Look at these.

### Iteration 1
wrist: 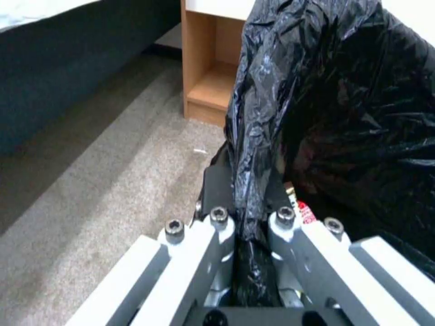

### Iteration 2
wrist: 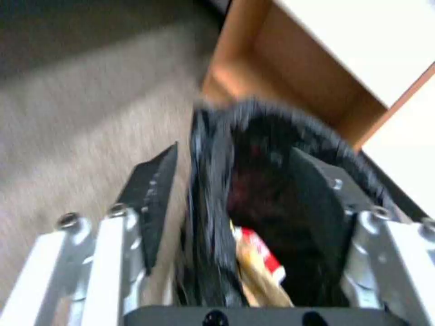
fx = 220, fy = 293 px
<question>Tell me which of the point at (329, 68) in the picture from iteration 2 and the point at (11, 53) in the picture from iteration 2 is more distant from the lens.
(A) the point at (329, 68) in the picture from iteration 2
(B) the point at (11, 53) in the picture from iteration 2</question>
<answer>A</answer>
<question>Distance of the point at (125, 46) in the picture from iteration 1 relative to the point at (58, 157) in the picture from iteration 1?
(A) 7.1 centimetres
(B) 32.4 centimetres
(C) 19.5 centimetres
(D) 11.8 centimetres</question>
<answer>B</answer>
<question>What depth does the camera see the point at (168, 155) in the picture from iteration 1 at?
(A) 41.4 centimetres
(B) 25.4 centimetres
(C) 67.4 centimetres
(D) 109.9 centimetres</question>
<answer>C</answer>
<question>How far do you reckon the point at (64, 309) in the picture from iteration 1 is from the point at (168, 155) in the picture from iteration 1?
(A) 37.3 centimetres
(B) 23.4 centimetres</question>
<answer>A</answer>
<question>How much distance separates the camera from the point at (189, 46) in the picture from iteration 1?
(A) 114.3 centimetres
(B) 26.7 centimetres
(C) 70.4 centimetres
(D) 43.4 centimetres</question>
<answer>C</answer>
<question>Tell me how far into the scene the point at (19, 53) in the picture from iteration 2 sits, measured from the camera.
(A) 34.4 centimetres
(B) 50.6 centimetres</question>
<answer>B</answer>
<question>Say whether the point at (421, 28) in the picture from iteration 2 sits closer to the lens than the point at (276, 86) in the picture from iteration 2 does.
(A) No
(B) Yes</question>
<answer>B</answer>
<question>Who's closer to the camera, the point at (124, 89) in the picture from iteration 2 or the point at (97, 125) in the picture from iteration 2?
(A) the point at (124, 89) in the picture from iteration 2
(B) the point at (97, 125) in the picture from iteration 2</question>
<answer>B</answer>
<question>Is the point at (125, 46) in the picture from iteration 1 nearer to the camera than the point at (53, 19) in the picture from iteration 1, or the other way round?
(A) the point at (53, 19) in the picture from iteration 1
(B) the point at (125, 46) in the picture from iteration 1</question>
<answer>A</answer>
